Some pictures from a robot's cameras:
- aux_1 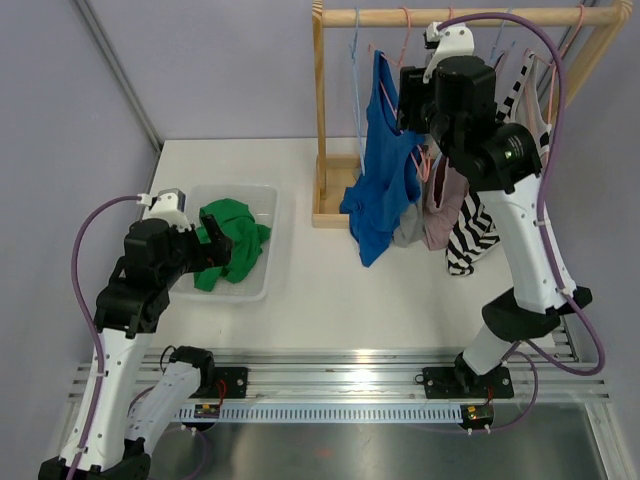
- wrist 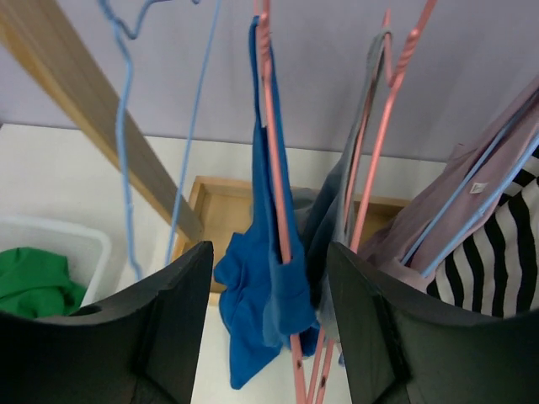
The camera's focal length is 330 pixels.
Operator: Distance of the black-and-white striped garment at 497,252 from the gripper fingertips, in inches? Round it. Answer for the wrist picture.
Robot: 15 in
